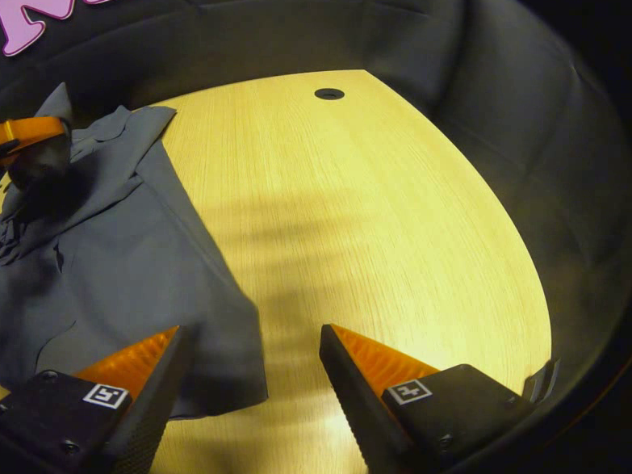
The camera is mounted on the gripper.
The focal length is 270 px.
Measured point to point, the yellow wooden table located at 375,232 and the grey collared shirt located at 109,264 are 286mm apart.
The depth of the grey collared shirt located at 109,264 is 214mm.
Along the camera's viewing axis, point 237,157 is 320mm out.
